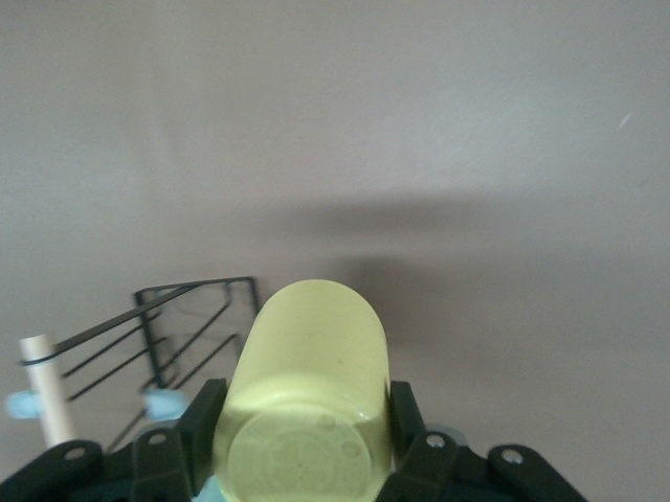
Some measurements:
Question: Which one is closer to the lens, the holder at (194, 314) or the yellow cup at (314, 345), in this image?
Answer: yellow cup

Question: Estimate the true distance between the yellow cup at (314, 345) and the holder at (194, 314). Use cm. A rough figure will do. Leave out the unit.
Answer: 30

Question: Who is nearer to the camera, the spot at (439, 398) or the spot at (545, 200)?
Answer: spot at (545, 200)

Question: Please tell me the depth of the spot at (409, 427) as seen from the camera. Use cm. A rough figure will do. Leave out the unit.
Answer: 12

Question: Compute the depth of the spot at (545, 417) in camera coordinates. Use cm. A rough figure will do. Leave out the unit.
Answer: 35

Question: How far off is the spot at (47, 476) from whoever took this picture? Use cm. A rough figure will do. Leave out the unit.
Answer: 10

